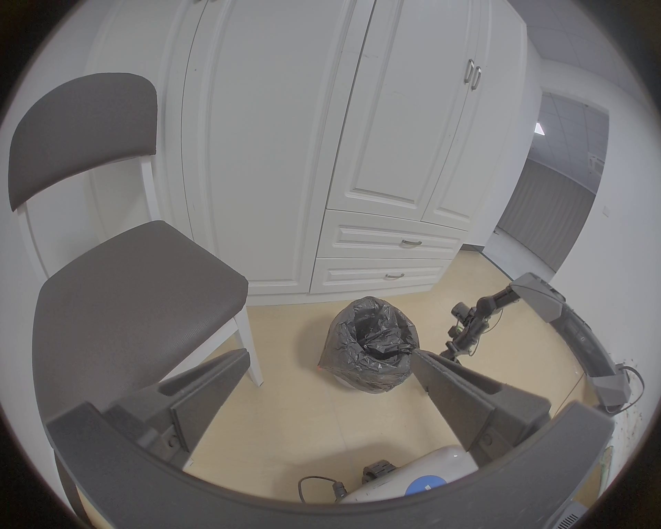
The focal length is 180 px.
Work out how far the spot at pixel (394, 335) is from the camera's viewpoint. Its depth is about 0.50 m.
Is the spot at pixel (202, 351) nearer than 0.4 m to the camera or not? Yes.
